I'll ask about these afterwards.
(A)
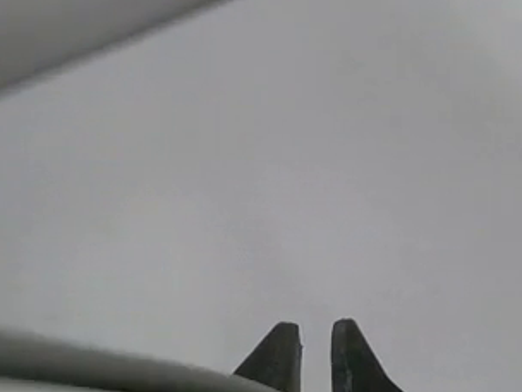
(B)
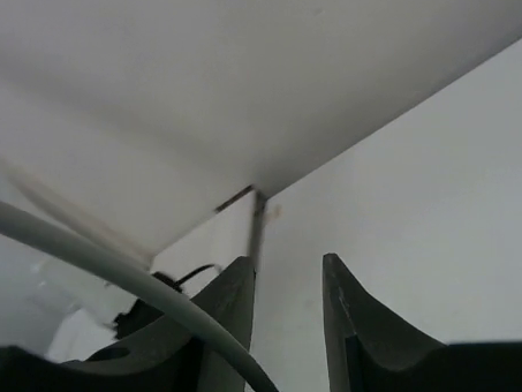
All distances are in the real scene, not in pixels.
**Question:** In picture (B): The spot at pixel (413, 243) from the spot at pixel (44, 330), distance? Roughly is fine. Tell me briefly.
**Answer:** Around 1062 millimetres, point to point.

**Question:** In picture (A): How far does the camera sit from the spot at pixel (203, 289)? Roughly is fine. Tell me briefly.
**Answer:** The depth is 515 millimetres.

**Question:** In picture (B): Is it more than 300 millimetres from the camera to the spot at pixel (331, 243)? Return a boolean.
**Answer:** True

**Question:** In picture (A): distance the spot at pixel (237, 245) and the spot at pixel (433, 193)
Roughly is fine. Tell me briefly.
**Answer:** About 155 millimetres apart.

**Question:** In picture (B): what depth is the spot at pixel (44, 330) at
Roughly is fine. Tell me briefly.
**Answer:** About 1196 millimetres from the camera.

